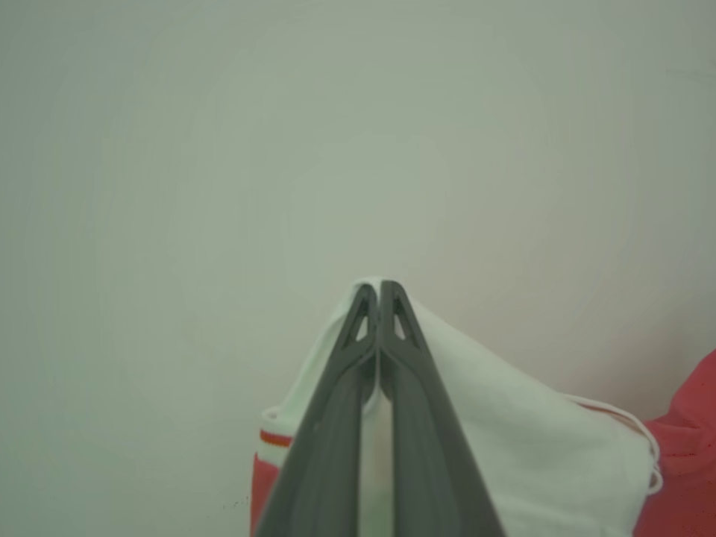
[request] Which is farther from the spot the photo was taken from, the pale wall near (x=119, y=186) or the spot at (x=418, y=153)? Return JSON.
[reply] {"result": "spot at (x=418, y=153)"}
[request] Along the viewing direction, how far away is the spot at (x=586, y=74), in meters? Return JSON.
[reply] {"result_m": 0.308}
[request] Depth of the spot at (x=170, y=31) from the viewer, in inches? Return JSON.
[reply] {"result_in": 9.3}
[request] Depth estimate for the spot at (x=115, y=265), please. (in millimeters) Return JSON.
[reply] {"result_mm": 199}
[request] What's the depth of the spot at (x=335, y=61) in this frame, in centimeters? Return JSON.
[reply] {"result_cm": 25.3}
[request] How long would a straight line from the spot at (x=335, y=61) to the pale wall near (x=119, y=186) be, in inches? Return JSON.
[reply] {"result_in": 6.3}
